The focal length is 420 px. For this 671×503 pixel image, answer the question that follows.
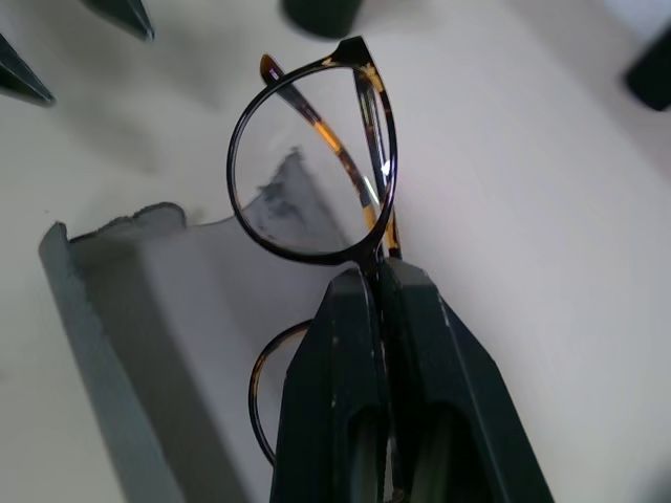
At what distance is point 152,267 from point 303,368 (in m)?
0.140

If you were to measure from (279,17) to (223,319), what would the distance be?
24.5 centimetres

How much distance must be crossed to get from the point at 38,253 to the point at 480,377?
18.1 centimetres

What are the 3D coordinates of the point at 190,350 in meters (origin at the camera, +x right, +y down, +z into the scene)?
(-0.059, 0.042, 0.173)

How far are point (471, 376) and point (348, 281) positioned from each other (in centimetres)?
3.0

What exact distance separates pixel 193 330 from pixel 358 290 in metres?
0.121

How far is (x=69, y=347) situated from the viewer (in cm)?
15.8

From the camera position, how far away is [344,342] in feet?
0.217

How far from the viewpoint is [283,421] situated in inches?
2.38

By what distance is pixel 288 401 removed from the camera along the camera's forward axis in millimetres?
62

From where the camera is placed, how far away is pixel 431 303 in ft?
0.236

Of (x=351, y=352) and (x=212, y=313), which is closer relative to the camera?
(x=351, y=352)

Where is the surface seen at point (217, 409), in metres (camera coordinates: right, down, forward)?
(-0.045, 0.063, 0.165)

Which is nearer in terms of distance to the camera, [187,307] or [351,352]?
[351,352]

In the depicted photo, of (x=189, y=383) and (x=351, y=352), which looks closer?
(x=351, y=352)

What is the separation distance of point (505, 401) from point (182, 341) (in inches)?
5.69

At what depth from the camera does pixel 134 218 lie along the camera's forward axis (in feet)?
0.599

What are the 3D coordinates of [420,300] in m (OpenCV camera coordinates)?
(0.016, 0.009, 0.073)

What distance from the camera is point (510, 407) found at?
6.1cm

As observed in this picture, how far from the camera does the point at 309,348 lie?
6.9 centimetres

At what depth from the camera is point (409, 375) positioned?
6.4 centimetres
